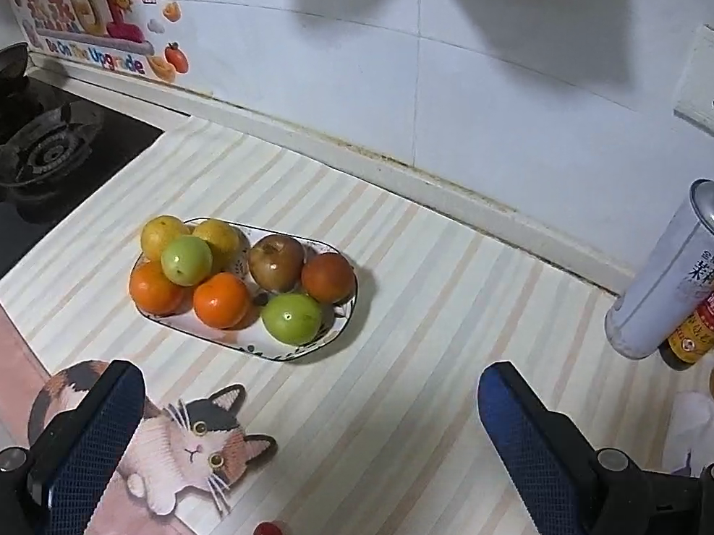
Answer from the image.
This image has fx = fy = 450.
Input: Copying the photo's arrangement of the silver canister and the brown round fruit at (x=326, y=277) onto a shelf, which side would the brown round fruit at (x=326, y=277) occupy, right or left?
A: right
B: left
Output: B
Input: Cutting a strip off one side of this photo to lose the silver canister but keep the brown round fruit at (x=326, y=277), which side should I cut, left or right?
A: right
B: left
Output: A
